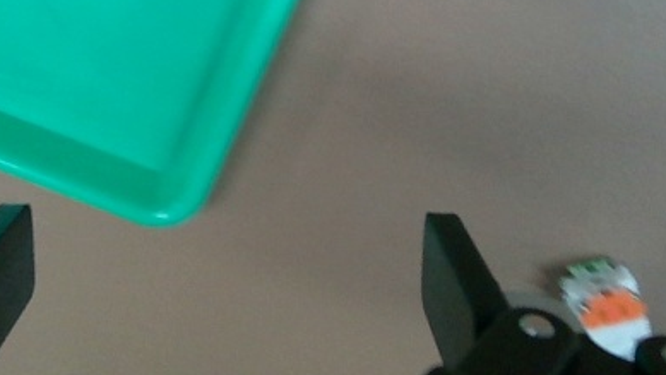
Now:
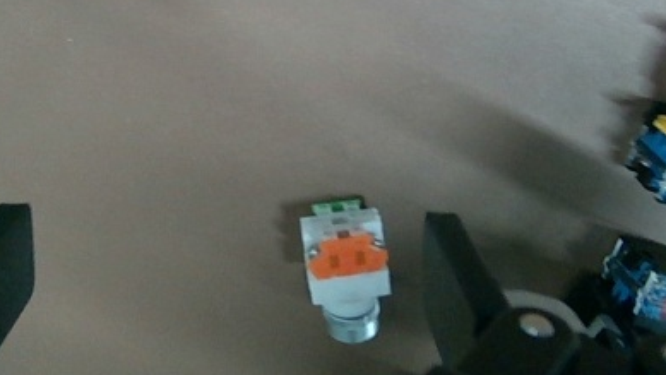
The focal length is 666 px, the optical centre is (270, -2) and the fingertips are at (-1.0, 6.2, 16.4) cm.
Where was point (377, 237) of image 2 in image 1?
[634, 292]
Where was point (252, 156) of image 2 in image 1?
[516, 233]
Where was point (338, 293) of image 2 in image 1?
[607, 338]
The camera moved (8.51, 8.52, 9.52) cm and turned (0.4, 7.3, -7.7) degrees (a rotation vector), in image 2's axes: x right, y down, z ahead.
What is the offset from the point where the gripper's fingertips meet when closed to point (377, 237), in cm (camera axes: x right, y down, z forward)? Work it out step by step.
Same point in image 1: (634, 292)
Lens distortion: small
Corrected for the turn = (634, 292) rotated by (-0.4, -7.3, 7.7) degrees = (492, 320)
Disparity in x = 492 − 377 = 115 px
Pixels from centre = 492 − 270 = 222 px
Depth = (focal length × move right − pixels from centre × move ahead) ÷ disparity = (666 × 8.51 − 222 × 9.52) ÷ 115 = (5667.66 − 2113.44) ÷ 115 = 3554.22 ÷ 115 = 30.9 cm
Right of the camera = (x − centre x) × depth ÷ focal length = (377 − 270) × 30.9 ÷ 666 = 5.0 cm
Down from the camera = (y − centre y) × depth ÷ focal length = (237 − (-2)) × 30.9 ÷ 666 = 11.1 cm
Offset = (right, down, depth) − fingertips = (5.0, 11.1, 30.9) − (-1.0, 6.2, 16.4) = (6.0, 4.9, 14.5) cm
If I closed now, would that point be between the fingertips? no
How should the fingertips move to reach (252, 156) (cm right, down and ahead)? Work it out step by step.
Same point in image 1: (516, 233)
Lens distortion: small
Corrected for the turn = (516, 233) rotated by (-0.4, -7.3, 7.7) degrees = (392, 254)
Disparity in x = 392 − 252 = 140 px
Pixels from centre = 392 − 270 = 122 px
Depth = (focal length × move right − pixels from centre × move ahead) ÷ disparity = (666 × 8.51 − 122 × 9.52) ÷ 140 = (5667.66 − 1161.44) ÷ 140 = 4506.22 ÷ 140 = 32.2 cm
Right of the camera = (x − centre x) × depth ÷ focal length = (252 − 270) × 32.2 ÷ 666 = -0.9 cm
Down from the camera = (y − centre y) × depth ÷ focal length = (156 − (-2)) × 32.2 ÷ 666 = 7.6 cm
Offset = (right, down, depth) − fingertips = (-0.9, 7.6, 32.2) − (-1.0, 6.2, 16.4) = (0.1, 1.4, 15.8) cm
If I closed now, would that point be between the fingertips? no
